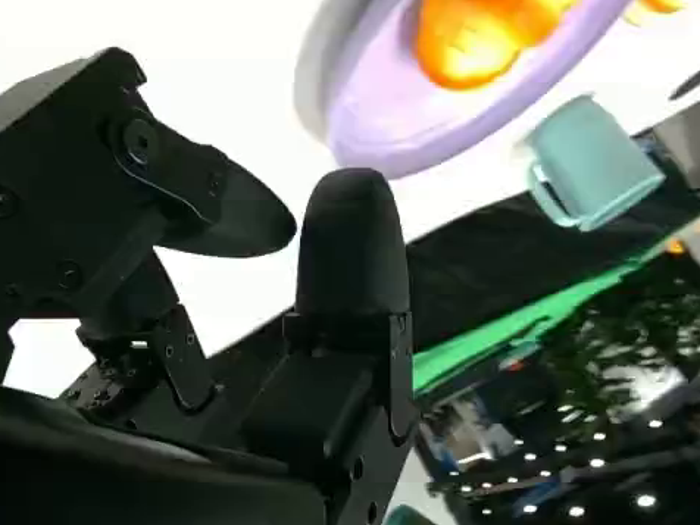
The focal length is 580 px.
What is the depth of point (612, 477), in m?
4.380
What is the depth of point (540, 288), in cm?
100.8
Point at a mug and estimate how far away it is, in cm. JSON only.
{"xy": [597, 172], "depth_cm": 47.5}
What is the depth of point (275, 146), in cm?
31.2
